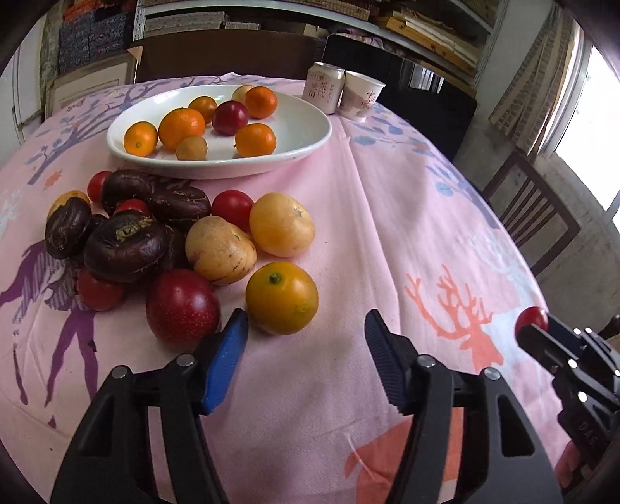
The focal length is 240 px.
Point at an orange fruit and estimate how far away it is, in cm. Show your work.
Pixel: (282, 298)
Edge pixels: (282, 261), (282, 335)
Size in pixels = 335 − 261 = 74 px
Physical size ≈ 3.6 cm
Depth = focal length × physical size / size in pixels = 240 × 3.6 / 74 = 11.7 cm
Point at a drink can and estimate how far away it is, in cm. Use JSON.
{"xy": [325, 87], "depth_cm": 31.9}
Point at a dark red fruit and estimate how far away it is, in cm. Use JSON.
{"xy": [183, 305], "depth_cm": 8.9}
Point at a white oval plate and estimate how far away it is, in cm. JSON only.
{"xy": [302, 131], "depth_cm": 26.0}
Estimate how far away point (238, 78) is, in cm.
41.6
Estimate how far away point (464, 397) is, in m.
0.059
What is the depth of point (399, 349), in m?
0.085
